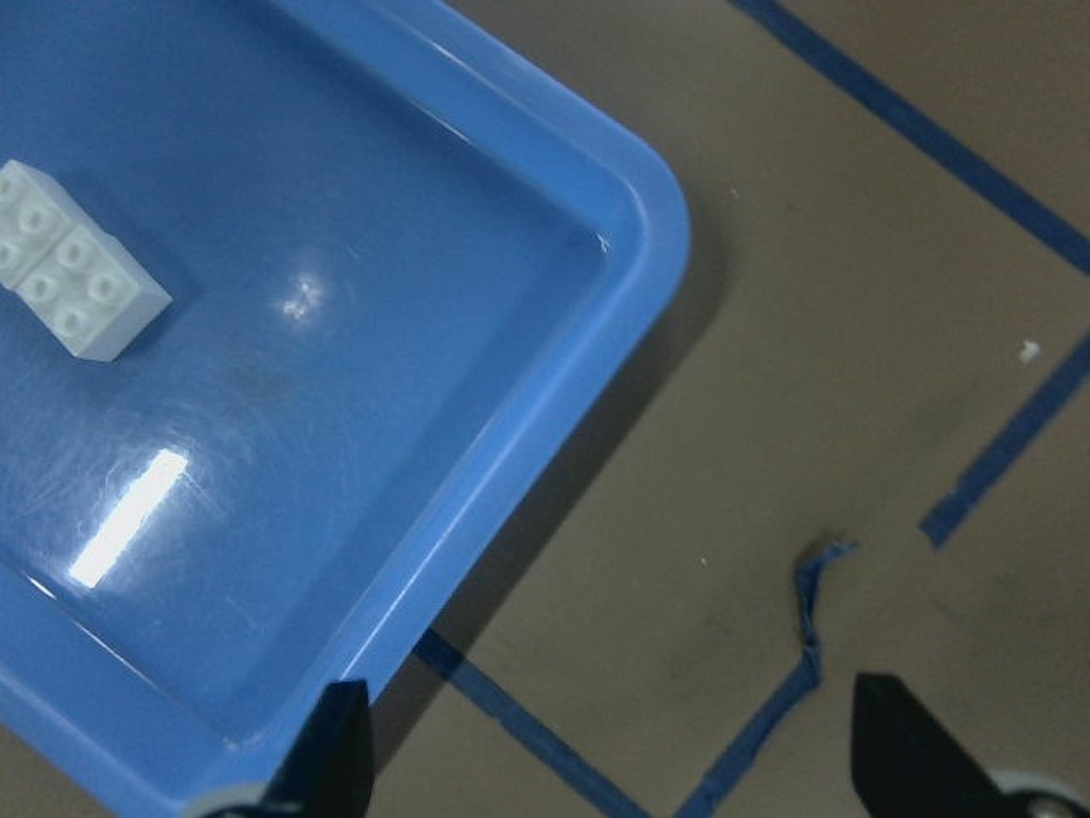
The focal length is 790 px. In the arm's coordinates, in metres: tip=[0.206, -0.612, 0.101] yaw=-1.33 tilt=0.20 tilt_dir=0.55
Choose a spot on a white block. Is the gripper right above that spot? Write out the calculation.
White block: at (74, 273)
Going straight down, the gripper lands at: (607, 616)
Gap right in the picture ~ -0.172 m
Gap up in the picture ~ 0.116 m
Picture right, in the arm's axes = (cos(yaw), sin(yaw)) = (cos(-1.33), sin(-1.33)) = (0.238, -0.971)
Picture up, in the arm's axes = (-sin(yaw), cos(yaw)) = (0.971, 0.238)
Move = gap right * picture right + gap up * picture up = -0.172 * (0.238, -0.971) + 0.116 * (0.971, 0.238) = (0.072, 0.195) m
Target = tip + move = (0.206, -0.612) + (0.072, 0.195) = (0.278, -0.417) m
Distance to move = sqrt(0.072**2 + 0.195**2) = 0.208 m
Lined up (within 0.02 m)? 0.208 >= 0.02, so no
